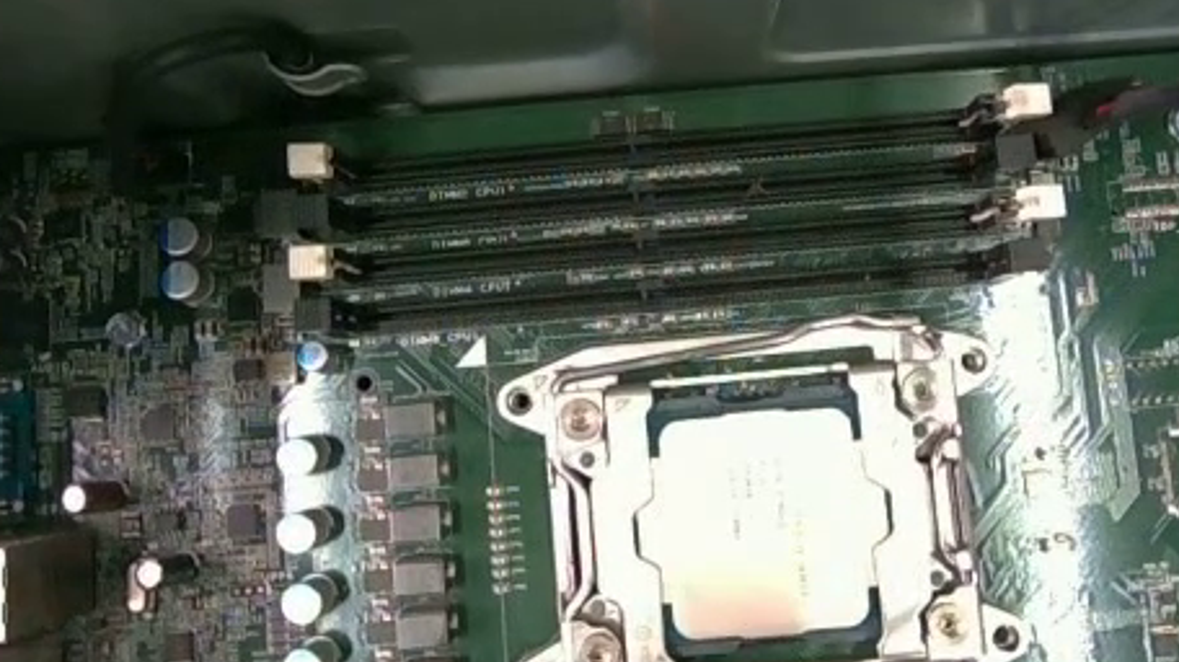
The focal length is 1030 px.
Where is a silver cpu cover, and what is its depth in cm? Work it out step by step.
Position in the image: (590, 518)
Edge pixels: (554, 546), (963, 500)
Size in pixels = √((963 - 554)² + (546 - 500)²) = 412 px
Real size ≈ 8.2 cm
Distance from the camera = focal length × real size / size in pixels = 1030 × 8.2 / 412 = 20.5 cm
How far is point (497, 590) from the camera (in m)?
0.206
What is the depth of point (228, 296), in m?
0.214
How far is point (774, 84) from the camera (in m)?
0.219
